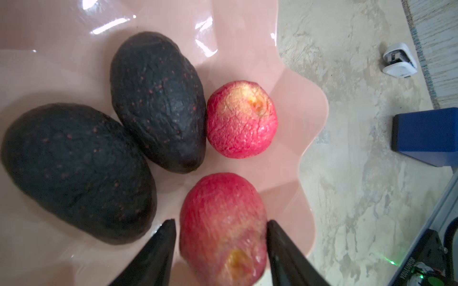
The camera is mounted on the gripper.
### If the image were rotated 180 degrees in its own plane, which side of the small red apple located at (242, 123) would the dark oval avocado located at (158, 100) be on, left or right?
1) right 2) left
1

### If a robot sorting these two by position mixed up its rule and ordered them right-to-left instead of left-to-right, which comes first, the small red apple located at (242, 123) or the dark oval avocado located at (158, 100)?
1) the small red apple 2) the dark oval avocado
1

